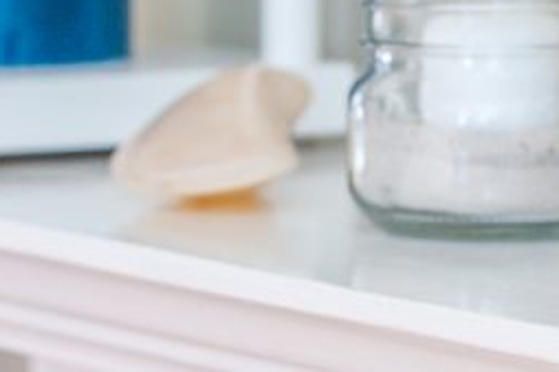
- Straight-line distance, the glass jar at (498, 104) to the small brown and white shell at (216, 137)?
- Close to 9.4 cm.
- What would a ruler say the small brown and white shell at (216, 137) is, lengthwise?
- Best guess, 5.9 cm.
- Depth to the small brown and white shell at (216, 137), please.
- Approximately 107.4 cm.
